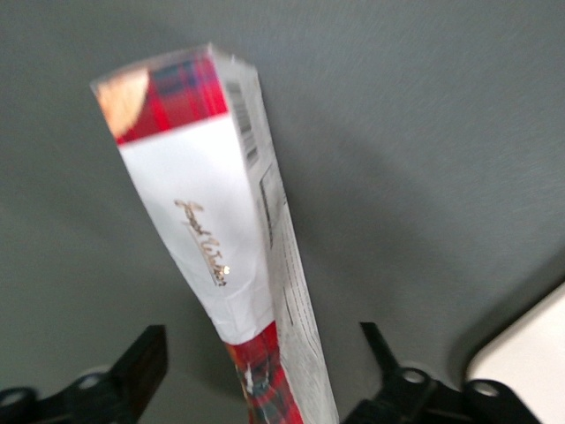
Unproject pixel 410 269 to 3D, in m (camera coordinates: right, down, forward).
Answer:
(0.073, 0.031, 0.199)

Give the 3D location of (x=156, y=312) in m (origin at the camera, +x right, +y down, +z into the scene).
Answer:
(-0.087, 0.065, 0.231)

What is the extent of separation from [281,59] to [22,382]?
1.024 feet

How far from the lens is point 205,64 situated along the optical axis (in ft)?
0.309

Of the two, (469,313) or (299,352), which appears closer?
(299,352)

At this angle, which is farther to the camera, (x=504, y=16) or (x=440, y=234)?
(x=440, y=234)

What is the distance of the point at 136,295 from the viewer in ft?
0.748

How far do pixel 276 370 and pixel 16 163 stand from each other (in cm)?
19.5

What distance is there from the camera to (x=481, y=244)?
7.45 inches

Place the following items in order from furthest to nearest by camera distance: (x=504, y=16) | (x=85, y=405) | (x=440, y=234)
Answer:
(x=440, y=234) → (x=504, y=16) → (x=85, y=405)

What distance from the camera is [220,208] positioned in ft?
0.351

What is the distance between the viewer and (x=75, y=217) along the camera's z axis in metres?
0.211

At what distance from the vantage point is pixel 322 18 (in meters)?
0.158

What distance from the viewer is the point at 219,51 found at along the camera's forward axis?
0.168m

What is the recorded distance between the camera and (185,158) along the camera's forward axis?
4.01 inches

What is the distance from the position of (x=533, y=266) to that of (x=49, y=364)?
0.338m

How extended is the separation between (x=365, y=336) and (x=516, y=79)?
13.7 centimetres

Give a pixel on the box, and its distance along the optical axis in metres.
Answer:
(212, 221), 0.108 metres
